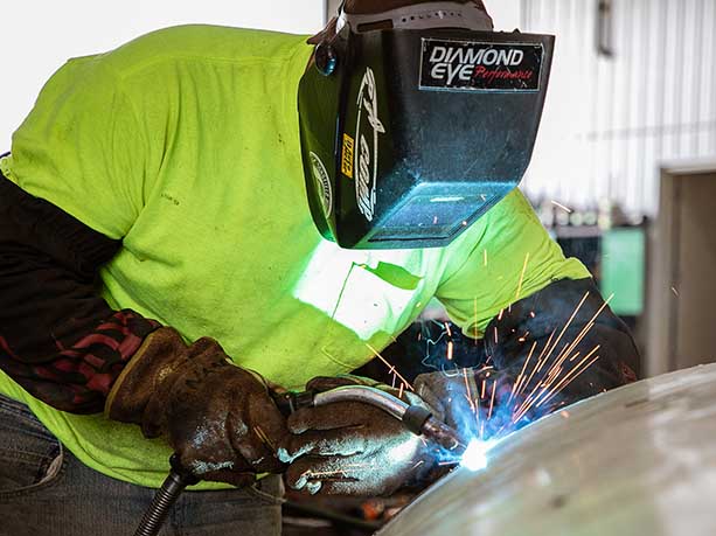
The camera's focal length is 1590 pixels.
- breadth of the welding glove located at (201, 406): 0.12 metres.
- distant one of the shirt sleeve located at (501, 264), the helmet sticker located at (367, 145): The shirt sleeve.
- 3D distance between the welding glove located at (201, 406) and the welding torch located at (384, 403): 0.20 metres.
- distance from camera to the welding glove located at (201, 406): 1.75 metres.
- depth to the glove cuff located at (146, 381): 1.80 metres.
